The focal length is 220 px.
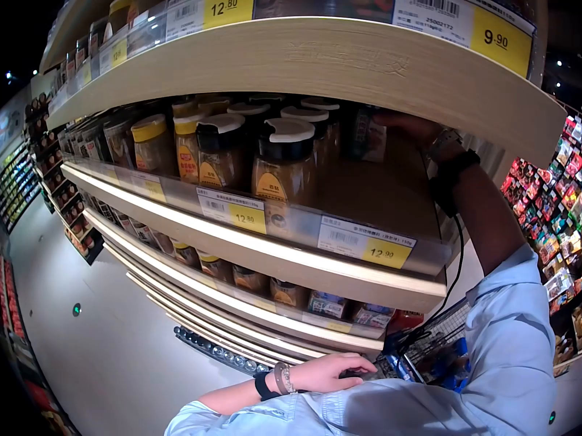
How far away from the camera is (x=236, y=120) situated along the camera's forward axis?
0.182 meters

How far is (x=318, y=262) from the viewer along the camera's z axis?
192mm

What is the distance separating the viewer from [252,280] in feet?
1.134

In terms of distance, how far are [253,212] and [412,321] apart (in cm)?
94.3

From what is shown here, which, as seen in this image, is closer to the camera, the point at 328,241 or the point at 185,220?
the point at 328,241

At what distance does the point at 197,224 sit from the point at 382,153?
27.0 centimetres

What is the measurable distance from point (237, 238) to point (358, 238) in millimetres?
113

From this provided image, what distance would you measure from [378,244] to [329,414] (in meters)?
0.233

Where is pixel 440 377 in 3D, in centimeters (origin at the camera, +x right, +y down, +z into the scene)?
(41.4, 47.3, 41.1)

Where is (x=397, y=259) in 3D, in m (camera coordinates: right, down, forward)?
(0.090, 0.036, 0.172)

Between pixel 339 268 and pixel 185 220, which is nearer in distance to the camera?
pixel 339 268

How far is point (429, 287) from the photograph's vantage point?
0.162 metres

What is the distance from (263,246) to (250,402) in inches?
10.52

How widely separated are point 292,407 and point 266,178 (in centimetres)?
28.5

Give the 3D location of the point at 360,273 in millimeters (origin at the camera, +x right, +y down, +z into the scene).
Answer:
(59, 48, 181)

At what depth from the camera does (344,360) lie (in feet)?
0.937

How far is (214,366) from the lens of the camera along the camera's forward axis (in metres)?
1.087

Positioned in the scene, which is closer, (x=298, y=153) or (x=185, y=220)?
(x=298, y=153)

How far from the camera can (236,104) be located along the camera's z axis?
236 mm

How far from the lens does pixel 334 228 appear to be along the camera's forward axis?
17.7 centimetres

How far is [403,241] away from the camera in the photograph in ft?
0.521
